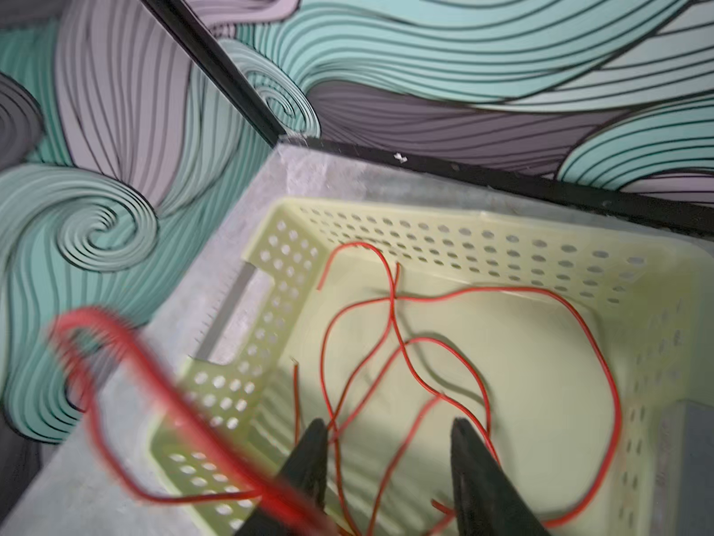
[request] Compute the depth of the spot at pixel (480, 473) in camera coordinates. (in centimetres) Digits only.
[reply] 6.9
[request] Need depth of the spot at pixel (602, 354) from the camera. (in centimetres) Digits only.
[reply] 17.9
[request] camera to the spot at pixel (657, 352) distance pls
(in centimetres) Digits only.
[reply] 13.4
